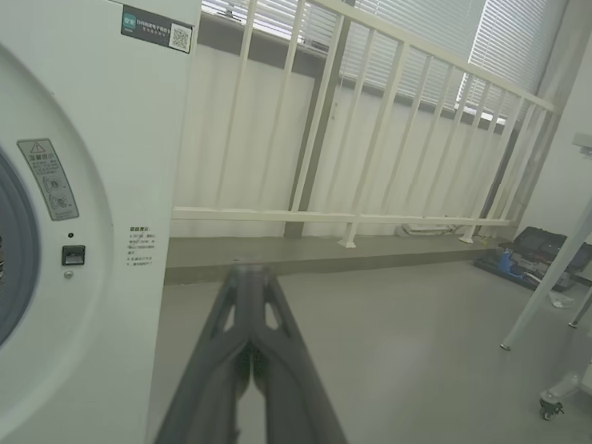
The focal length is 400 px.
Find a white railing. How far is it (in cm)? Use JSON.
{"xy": [458, 177], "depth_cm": 208.9}
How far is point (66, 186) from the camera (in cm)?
37.5
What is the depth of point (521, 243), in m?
2.37
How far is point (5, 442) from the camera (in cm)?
41.9
